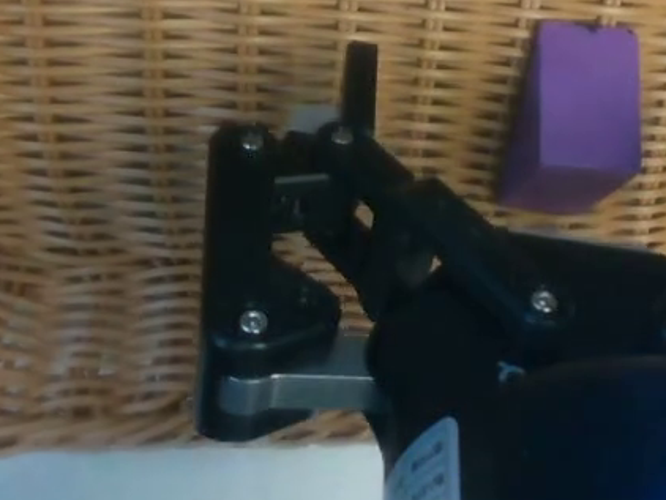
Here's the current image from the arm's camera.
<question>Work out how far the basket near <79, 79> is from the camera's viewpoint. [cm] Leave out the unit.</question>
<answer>27.3</answer>
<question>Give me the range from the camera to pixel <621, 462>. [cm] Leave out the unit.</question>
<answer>10.8</answer>
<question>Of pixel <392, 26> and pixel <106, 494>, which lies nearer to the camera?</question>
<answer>pixel <392, 26></answer>
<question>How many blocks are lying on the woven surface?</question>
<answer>Just one</answer>
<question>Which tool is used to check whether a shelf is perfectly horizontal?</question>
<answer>A spirit level</answer>
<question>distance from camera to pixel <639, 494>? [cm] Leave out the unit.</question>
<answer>10.4</answer>
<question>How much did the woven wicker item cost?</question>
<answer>The photo doesn't show its price, so I can't tell.</answer>
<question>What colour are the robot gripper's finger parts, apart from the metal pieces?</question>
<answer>They are black.</answer>
